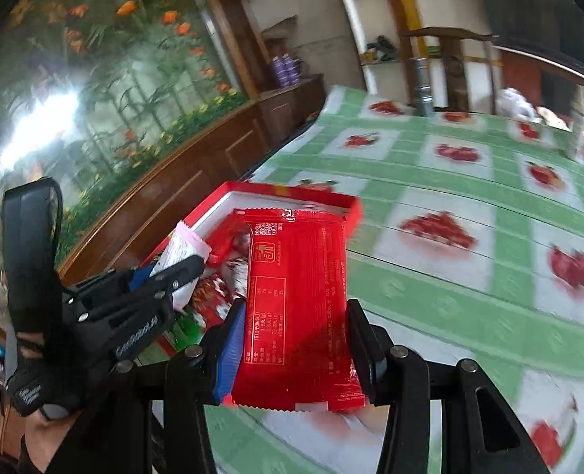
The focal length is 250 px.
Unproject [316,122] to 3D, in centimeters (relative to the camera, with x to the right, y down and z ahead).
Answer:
(6.3, -30.2, 59.4)

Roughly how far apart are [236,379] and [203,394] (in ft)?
0.12

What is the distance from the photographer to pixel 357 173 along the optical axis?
0.38 m

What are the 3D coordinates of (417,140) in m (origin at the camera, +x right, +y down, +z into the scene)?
(0.245, -0.189, 0.408)

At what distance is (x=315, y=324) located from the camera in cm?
10.7

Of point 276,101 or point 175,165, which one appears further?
point 276,101

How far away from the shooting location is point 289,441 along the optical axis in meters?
0.15

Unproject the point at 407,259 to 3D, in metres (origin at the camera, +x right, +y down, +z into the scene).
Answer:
(0.122, 0.023, 0.239)

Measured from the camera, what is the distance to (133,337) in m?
0.10

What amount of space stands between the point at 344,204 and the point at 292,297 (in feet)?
0.69

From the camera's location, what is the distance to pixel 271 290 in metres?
0.11

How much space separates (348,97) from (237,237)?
1.683ft

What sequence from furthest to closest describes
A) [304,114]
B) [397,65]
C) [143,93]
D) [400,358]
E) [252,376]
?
[304,114] → [397,65] → [143,93] → [252,376] → [400,358]

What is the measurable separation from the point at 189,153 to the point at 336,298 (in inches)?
44.74

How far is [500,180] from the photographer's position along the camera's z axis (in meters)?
0.27

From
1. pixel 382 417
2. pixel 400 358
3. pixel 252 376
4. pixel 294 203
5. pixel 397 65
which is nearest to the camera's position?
pixel 400 358

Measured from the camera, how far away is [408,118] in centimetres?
49.4

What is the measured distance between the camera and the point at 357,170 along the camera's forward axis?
1.271 ft

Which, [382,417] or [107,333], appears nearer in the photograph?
[107,333]

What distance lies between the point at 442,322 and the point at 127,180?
3.687ft

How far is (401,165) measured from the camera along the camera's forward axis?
1.191 feet

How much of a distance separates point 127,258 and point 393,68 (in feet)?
5.69

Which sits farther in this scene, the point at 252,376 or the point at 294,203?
the point at 294,203
